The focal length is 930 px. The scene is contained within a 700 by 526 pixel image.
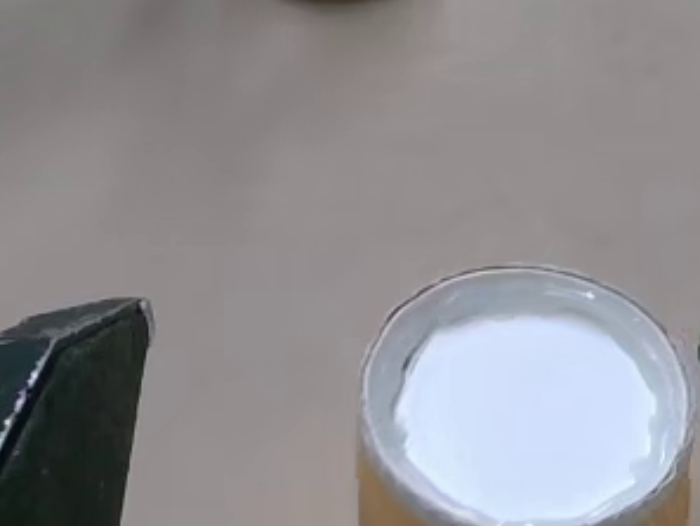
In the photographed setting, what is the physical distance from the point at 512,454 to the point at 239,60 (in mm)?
251

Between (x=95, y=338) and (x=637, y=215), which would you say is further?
(x=637, y=215)

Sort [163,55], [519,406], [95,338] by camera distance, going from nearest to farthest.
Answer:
1. [95,338]
2. [519,406]
3. [163,55]

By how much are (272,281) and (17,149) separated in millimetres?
121

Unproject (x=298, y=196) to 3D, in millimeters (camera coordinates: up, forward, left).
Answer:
(21, 301, 16)

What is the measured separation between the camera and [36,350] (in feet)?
0.246

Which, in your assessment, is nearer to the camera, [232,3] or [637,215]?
[637,215]

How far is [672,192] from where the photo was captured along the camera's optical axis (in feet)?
0.929

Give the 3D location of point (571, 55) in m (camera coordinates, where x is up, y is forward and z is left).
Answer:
(0.075, 0.339, -0.081)

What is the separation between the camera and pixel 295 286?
274 millimetres

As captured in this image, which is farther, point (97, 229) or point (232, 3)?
point (232, 3)

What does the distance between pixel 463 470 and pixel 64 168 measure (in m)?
0.225

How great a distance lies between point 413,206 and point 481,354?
13.9cm

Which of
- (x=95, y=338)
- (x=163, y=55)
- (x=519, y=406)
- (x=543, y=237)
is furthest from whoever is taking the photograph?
(x=163, y=55)

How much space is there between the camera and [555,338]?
15.8cm

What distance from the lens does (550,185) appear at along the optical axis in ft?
0.956

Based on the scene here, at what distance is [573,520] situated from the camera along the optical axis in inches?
5.20

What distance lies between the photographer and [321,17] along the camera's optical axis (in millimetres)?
376

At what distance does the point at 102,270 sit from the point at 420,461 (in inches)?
6.67

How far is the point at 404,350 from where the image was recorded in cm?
15.9

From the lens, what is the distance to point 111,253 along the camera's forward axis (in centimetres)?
29.2

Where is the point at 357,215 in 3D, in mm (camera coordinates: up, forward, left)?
(15, 292, -2)

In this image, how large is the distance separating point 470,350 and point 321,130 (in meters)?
0.179
